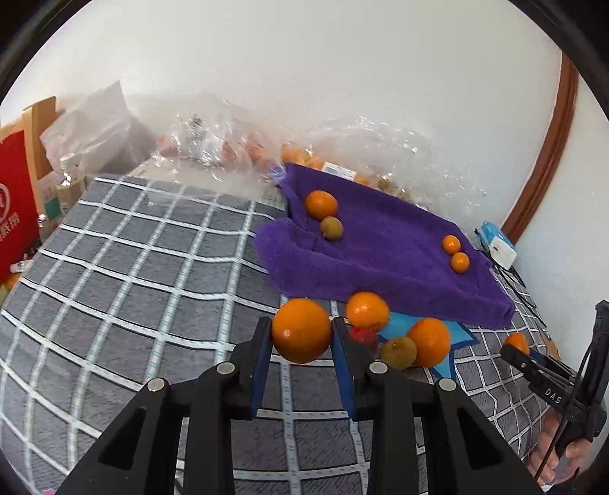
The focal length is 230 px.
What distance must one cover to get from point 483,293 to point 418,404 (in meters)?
0.321

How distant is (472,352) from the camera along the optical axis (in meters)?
0.196

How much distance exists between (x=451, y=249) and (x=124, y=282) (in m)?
0.429

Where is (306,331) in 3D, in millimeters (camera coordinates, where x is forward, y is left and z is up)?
(101, -3, -30)

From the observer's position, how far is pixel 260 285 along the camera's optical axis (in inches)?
7.18

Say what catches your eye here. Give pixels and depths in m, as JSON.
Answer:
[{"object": "small green-brown fruit", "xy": [331, 228], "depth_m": 0.243}, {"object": "checked bedspread", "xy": [144, 274], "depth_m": 0.154}, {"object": "purple towel", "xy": [381, 252], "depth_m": 0.269}]

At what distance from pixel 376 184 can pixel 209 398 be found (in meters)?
0.427

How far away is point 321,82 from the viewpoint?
0.356 meters

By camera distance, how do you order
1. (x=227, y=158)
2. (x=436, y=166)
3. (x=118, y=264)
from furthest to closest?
(x=436, y=166) > (x=227, y=158) > (x=118, y=264)

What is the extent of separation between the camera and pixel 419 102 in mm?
367

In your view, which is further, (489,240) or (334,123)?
(489,240)

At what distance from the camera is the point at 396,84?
0.347 meters

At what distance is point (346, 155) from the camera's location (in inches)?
15.69

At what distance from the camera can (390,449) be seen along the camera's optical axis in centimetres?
4.1

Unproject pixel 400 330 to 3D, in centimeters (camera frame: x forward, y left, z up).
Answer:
(19.2, -8.9, -6.0)

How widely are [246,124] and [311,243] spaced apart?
8.99 inches

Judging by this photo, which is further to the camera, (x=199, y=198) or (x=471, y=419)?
(x=199, y=198)

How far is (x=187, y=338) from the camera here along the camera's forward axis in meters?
0.132
